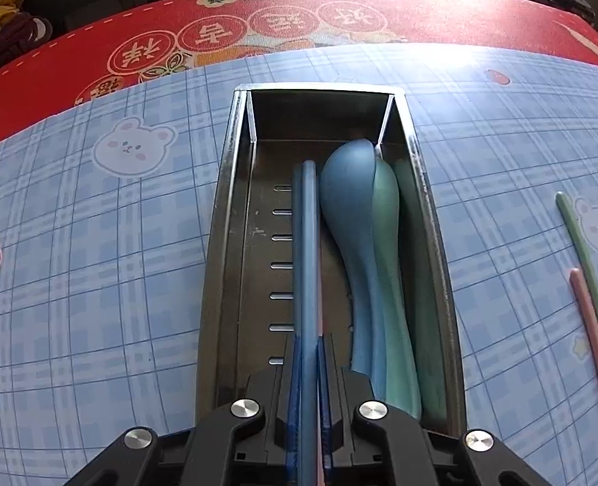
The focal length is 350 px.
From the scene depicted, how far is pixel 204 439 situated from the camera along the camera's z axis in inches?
2.35

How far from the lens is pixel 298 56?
10.37 inches

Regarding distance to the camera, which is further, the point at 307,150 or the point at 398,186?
the point at 307,150

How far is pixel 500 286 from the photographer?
0.169m

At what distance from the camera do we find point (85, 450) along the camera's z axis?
12.6 cm

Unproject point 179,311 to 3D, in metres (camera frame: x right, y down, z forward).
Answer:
(-0.059, 0.033, 0.163)

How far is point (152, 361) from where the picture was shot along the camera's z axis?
15.0cm

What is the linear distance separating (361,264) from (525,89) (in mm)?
270

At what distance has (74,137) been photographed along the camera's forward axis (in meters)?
0.224

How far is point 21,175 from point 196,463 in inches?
10.76

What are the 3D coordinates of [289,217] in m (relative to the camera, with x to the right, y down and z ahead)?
(-0.005, -0.014, 0.187)

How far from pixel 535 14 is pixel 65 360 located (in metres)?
0.721

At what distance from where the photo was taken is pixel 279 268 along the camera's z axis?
0.173 m

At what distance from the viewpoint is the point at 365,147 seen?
0.576ft

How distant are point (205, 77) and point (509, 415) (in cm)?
30.6

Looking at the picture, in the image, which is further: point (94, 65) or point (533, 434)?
point (94, 65)

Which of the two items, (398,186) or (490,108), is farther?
(490,108)

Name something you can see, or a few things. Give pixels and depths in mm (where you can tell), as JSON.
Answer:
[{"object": "blue spoon", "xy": [352, 227], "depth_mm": 163}, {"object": "green chopstick", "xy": [580, 250], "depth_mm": 176}, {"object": "long steel tray", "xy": [219, 239], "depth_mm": 136}, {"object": "pink chopstick", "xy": [591, 329], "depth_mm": 151}, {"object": "green spoon", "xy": [391, 284], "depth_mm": 157}, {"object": "blue chopstick", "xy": [308, 244]}]
